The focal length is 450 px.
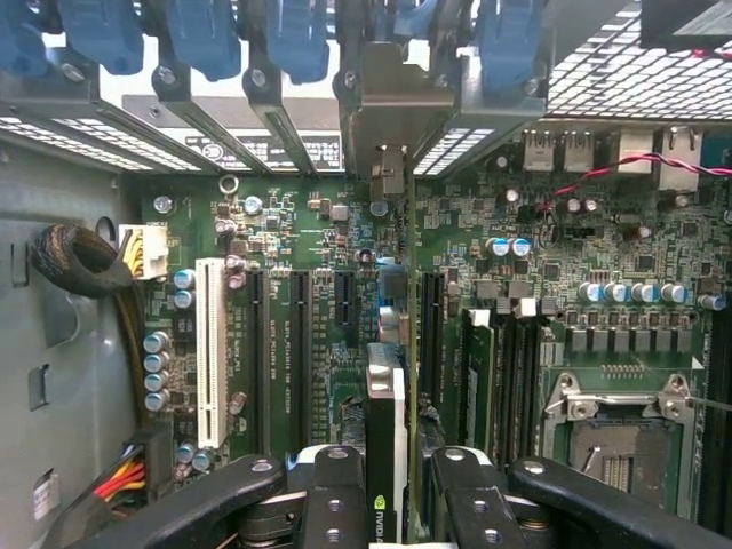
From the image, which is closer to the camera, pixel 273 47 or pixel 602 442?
pixel 273 47

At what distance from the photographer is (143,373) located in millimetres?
209

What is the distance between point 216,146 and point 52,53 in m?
0.07

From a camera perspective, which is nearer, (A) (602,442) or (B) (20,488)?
(B) (20,488)

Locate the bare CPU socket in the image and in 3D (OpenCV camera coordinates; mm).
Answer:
[625, 442], at (129, 80, 220)

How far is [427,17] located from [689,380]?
0.22m

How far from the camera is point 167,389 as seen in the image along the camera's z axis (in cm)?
21.3

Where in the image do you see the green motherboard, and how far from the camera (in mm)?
[297, 230], 211 mm

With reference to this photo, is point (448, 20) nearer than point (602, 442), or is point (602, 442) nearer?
point (448, 20)

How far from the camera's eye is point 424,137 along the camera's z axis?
0.431 feet

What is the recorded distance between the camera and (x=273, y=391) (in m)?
0.21

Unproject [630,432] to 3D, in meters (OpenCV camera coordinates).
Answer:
(0.131, 0.076, 0.220)

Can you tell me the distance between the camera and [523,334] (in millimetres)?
213

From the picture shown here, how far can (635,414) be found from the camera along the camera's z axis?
21.9 cm

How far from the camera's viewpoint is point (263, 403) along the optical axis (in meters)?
0.21

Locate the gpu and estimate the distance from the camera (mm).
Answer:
(386, 405), 126 mm

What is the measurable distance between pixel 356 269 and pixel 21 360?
0.13 m

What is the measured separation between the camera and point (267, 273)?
0.21m

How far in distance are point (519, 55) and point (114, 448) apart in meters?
0.22

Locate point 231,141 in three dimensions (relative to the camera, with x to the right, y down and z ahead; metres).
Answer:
(-0.043, -0.044, 0.143)
